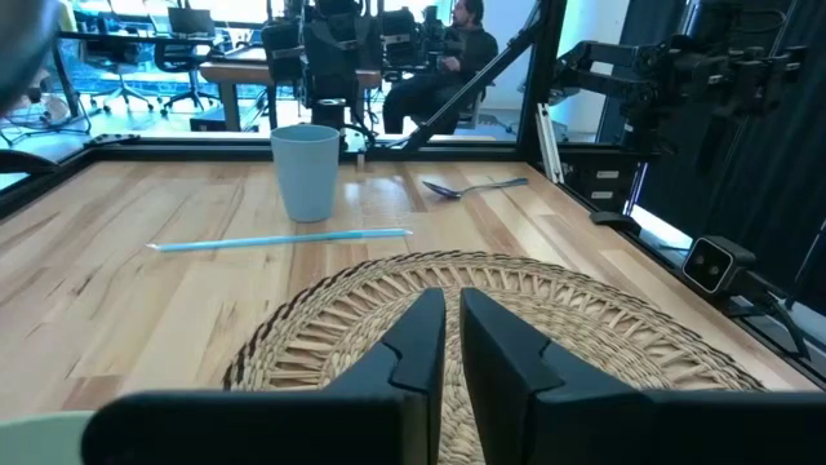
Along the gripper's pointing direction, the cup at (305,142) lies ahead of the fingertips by 36.7 cm.
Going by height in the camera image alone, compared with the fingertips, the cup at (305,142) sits higher.
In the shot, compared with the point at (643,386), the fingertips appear higher.
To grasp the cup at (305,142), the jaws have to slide left.
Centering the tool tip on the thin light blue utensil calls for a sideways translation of 7.7 cm to the left.
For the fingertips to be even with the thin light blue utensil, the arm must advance 36.3 cm.
